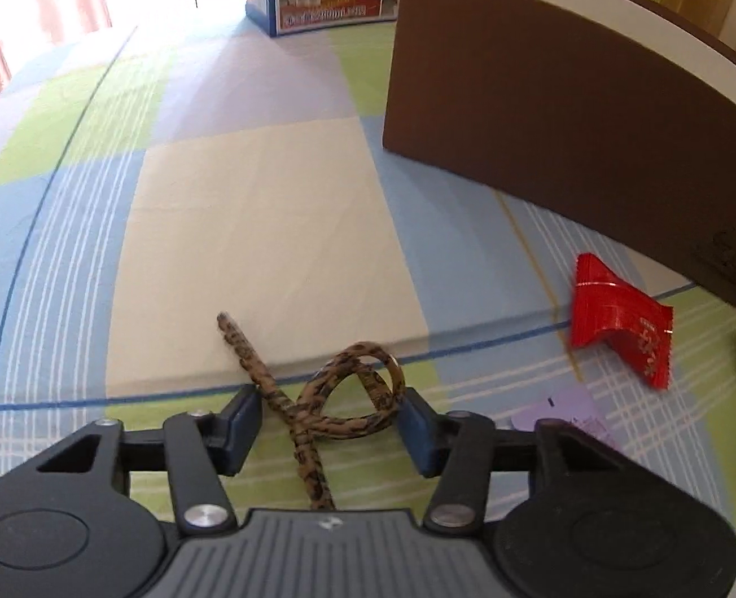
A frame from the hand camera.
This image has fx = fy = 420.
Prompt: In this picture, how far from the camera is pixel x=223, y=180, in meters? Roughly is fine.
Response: Depth: 0.23 m.

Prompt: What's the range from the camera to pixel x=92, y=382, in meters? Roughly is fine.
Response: Approximately 0.16 m.

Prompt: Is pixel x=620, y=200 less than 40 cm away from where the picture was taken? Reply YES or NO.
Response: YES

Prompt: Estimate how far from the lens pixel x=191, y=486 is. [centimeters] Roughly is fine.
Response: Around 7 cm.

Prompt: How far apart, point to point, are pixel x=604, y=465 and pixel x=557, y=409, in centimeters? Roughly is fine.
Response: My estimate is 11 cm.

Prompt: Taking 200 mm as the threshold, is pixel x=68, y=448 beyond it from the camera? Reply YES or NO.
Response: NO

